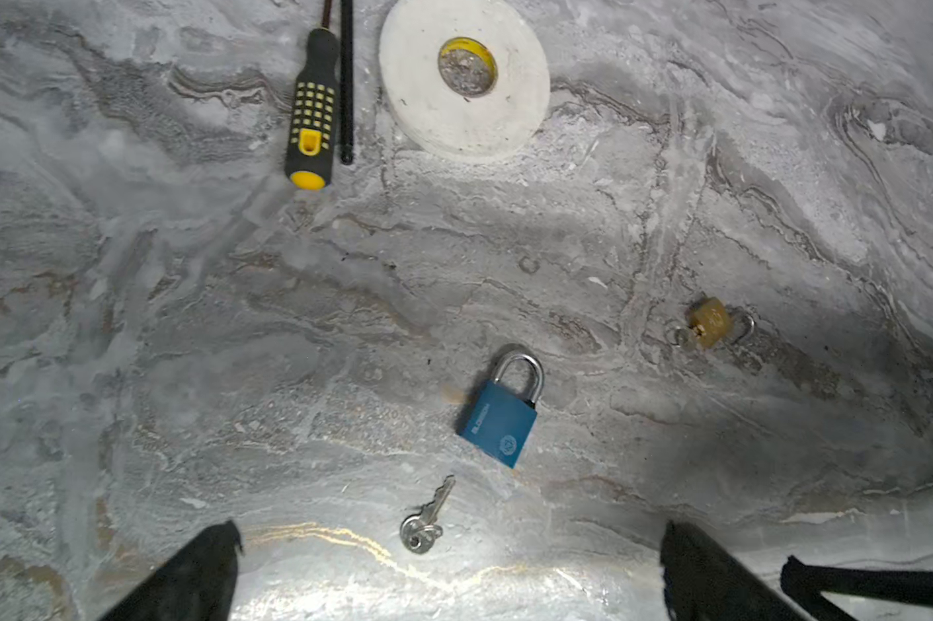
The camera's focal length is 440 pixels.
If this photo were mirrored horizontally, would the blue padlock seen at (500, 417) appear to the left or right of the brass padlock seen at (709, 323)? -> Right.
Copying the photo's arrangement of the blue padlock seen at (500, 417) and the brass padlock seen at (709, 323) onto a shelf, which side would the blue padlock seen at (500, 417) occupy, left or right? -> Left.
